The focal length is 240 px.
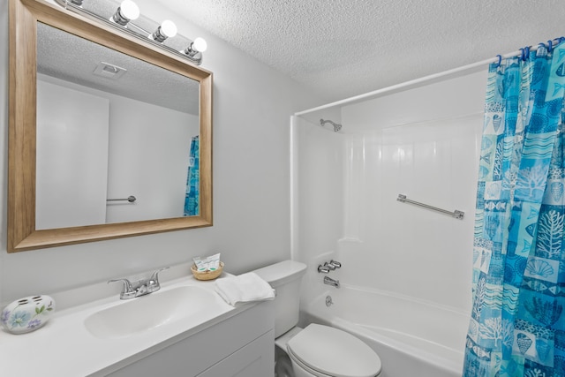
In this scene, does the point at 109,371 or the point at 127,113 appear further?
the point at 127,113

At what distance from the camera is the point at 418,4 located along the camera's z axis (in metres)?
1.21

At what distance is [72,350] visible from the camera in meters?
0.72

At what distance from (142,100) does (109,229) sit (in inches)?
24.9

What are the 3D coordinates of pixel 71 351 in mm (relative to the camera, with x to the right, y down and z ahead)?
(-617, 479, 708)

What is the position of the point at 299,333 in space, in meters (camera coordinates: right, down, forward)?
(0.11, 0.93, 1.55)

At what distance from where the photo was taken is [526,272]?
1104 millimetres

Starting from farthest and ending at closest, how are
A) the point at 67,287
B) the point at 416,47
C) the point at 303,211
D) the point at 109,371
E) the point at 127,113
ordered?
the point at 303,211 > the point at 416,47 > the point at 127,113 > the point at 67,287 > the point at 109,371

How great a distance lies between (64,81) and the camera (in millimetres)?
955

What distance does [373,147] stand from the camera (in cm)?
247

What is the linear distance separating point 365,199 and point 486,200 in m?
1.31

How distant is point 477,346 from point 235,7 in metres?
2.06

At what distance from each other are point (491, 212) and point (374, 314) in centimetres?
151

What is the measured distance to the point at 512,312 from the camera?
3.58 feet

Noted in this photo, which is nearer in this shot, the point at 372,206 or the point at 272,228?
the point at 272,228

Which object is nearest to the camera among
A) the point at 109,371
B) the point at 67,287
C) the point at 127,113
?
the point at 109,371

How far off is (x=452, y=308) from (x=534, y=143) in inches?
60.5

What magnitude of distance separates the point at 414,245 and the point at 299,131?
1469mm

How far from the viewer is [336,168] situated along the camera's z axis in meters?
2.56

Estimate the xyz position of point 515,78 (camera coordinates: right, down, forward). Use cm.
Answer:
(114, -54, 118)

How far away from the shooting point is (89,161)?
1.00m

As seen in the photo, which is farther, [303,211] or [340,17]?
[303,211]

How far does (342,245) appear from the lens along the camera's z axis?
8.42 ft
